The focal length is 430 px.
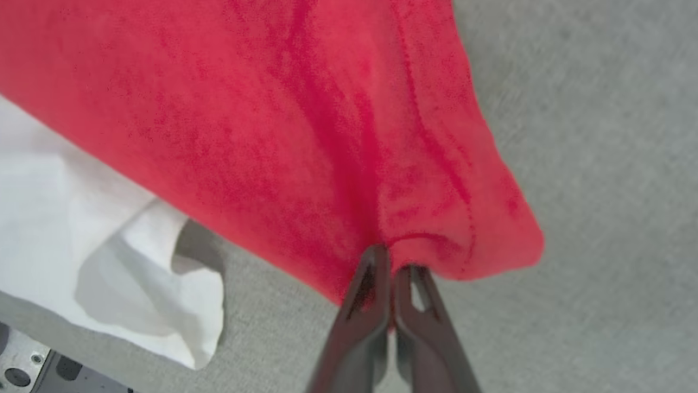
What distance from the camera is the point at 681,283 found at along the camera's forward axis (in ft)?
0.483

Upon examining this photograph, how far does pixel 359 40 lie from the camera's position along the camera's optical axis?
0.405 feet

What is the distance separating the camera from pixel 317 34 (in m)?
0.126

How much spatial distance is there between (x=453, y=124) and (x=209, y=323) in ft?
0.393

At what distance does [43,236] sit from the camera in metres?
0.157

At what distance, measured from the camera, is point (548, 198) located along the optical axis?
0.462 ft

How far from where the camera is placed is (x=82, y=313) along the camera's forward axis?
0.533ft

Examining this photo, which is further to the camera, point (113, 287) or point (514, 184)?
point (113, 287)

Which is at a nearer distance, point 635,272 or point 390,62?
point 390,62

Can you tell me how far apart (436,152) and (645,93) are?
73mm

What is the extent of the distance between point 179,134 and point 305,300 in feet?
0.243

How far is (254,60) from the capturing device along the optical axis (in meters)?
0.129

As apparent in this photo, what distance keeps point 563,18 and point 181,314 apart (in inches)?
6.65

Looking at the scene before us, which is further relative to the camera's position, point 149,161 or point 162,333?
point 162,333

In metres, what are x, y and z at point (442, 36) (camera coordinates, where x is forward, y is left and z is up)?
(0.123, -0.027, 0.046)

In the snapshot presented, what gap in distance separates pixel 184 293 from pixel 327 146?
0.270 feet

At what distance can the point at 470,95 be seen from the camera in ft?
0.416

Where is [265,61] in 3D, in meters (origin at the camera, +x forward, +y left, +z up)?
(0.129, 0.024, 0.039)

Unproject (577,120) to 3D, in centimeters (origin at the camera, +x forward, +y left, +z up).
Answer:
(13.3, -7.5, 2.5)

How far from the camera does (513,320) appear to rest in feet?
0.509

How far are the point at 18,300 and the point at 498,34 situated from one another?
20.6 centimetres
